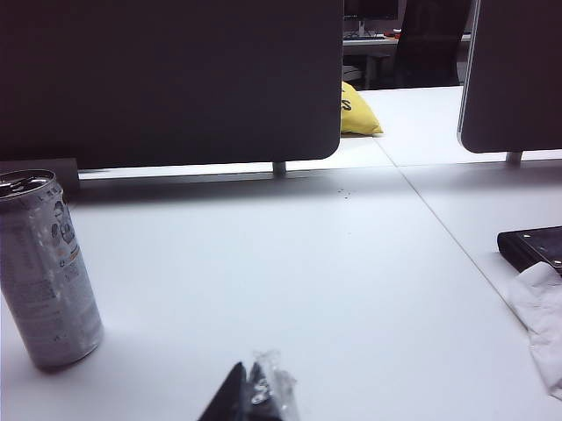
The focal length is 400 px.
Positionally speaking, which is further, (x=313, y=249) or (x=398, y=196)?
(x=398, y=196)

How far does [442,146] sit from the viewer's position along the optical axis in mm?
783

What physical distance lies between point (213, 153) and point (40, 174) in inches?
14.38

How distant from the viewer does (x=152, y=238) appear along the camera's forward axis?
500 mm

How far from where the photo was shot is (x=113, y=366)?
31.9cm

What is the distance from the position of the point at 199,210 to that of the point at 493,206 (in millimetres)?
404

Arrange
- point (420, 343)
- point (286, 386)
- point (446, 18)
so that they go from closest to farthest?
point (286, 386) < point (420, 343) < point (446, 18)

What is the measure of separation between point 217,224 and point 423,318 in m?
0.286

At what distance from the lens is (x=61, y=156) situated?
2.072ft

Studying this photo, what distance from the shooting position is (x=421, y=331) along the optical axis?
34.1cm

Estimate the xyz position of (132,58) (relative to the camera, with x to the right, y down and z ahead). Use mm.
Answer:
(-218, -214, 569)

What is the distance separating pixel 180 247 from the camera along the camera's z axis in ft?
1.570

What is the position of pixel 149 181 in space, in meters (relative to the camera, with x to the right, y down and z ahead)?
(-0.229, -0.047, 0.673)

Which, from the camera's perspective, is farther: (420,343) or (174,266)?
(174,266)

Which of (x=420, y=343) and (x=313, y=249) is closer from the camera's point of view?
(x=420, y=343)

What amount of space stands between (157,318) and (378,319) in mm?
200

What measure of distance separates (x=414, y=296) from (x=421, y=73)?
90.04 inches

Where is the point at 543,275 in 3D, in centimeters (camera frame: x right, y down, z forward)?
(22.7, 5.9, 35.4)

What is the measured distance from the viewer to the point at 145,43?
0.560 meters

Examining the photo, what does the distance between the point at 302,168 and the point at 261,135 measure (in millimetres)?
109

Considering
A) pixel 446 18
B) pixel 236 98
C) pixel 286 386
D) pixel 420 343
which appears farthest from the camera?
pixel 446 18

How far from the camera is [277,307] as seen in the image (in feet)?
1.231

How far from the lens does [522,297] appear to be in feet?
1.172
